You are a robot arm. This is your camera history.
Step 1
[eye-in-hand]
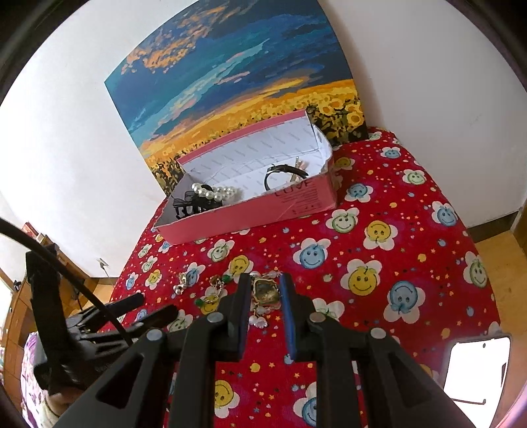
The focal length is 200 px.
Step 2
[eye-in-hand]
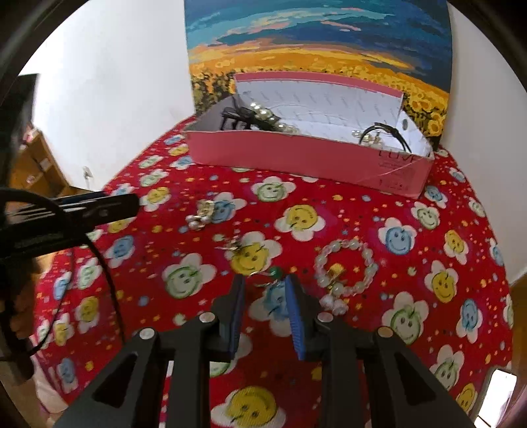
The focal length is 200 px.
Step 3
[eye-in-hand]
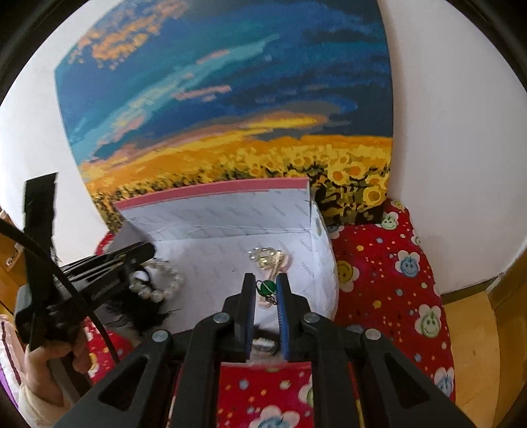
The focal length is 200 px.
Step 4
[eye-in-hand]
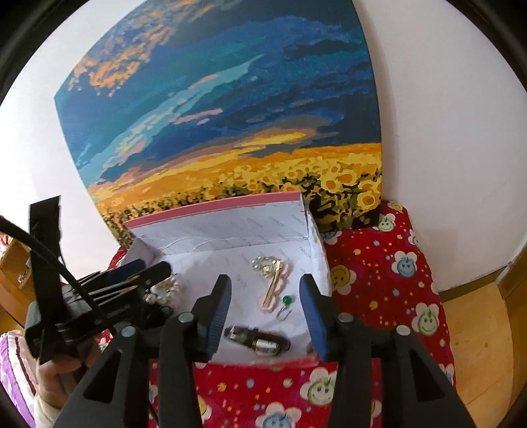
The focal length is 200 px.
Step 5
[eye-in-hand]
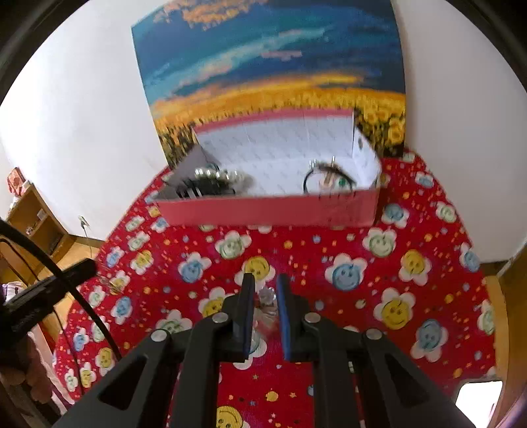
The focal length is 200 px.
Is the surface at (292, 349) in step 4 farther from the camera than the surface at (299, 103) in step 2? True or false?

False.

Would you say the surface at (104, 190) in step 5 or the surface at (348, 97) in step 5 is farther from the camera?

The surface at (104, 190) in step 5.

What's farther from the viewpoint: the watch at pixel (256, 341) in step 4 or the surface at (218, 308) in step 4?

The watch at pixel (256, 341) in step 4.

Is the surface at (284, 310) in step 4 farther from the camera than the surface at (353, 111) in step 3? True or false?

True.

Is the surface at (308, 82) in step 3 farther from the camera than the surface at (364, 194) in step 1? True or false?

False.

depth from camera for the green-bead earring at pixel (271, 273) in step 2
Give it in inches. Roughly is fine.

5 inches.

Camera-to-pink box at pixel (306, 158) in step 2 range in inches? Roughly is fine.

7 inches.

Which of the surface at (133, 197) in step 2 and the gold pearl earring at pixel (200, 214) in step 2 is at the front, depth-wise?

The surface at (133, 197) in step 2.

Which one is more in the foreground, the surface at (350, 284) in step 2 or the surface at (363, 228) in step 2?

The surface at (350, 284) in step 2.

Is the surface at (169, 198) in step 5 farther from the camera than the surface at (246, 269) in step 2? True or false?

True.

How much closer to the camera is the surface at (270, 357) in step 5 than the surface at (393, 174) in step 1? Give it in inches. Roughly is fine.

4 inches.

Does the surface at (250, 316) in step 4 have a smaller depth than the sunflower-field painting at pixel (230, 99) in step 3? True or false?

False.

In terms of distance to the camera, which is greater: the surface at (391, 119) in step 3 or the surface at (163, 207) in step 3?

The surface at (163, 207) in step 3.

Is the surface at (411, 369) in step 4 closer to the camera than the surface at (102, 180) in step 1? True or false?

True.

